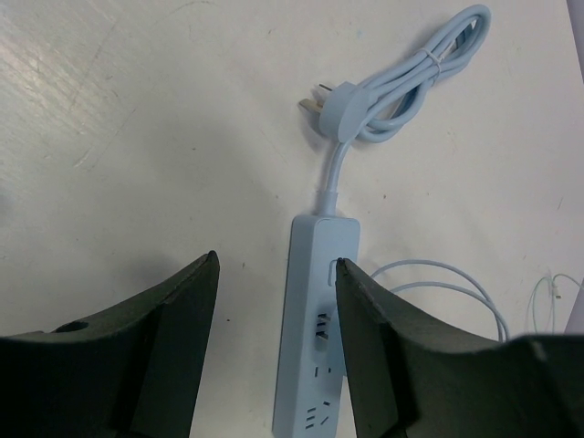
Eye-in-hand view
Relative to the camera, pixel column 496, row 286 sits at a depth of 46.8 cm.
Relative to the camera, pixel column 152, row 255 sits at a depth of 20.1 cm.
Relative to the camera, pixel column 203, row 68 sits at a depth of 20.3 cm.
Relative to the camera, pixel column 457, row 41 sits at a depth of 33.2 cm.
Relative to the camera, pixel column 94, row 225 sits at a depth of 18.1 cm.
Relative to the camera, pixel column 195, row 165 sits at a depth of 20.8 cm.
